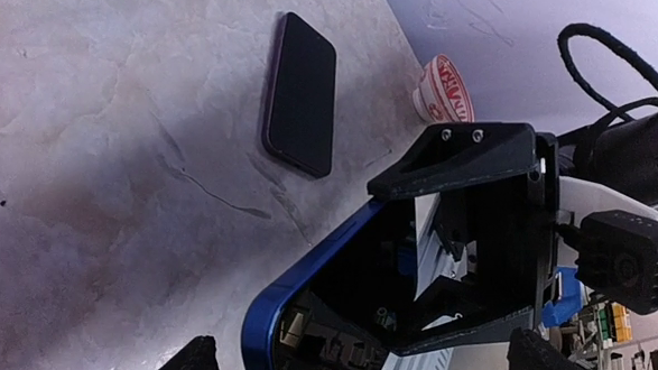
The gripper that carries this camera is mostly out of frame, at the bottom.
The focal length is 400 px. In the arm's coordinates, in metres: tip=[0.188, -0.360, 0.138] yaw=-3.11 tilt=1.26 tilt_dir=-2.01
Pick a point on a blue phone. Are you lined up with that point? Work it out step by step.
Blue phone: at (314, 355)
Where the gripper would land if it went straight down: (315, 359)
Error right in the image ≈ 0.000 m
Error up in the image ≈ 0.001 m
Image right, in the arm's axes = (cos(yaw), sin(yaw)) = (cos(-3.11), sin(-3.11)) = (-1.000, -0.032)
Image up, in the arm's axes = (-sin(yaw), cos(yaw)) = (0.032, -1.000)
Move = error right × image right + error up × image up = 0.000 × (-1.000, -0.032) + 0.001 × (0.032, -1.000) = (0.000, -0.001) m
Target = tip + move = (0.188, -0.360) + (0.000, -0.001) = (0.188, -0.361) m
Length of the move = √(0.000² + (-0.001)²) = 0.001 m
Lined up (within 0.02 m)? 0.001 < 0.02, so yes
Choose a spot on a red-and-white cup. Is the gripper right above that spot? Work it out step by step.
Red-and-white cup: at (441, 98)
Where the gripper would land if it went straight down: (315, 359)
Error right in the image ≈ 0.284 m
Error up in the image ≈ 0.322 m
Image right, in the arm's axes = (cos(yaw), sin(yaw)) = (cos(-3.11), sin(-3.11)) = (-1.000, -0.032)
Image up, in the arm's axes = (-sin(yaw), cos(yaw)) = (0.032, -1.000)
Move = error right × image right + error up × image up = 0.284 × (-1.000, -0.032) + 0.322 × (0.032, -1.000) = (-0.274, -0.331) m
Target = tip + move = (0.188, -0.360) + (-0.274, -0.331) = (-0.086, -0.691) m
Length of the move = √((-0.274)² + (-0.331)²) = 0.430 m
Lined up (within 0.02 m)? 0.430 ≥ 0.02, so no
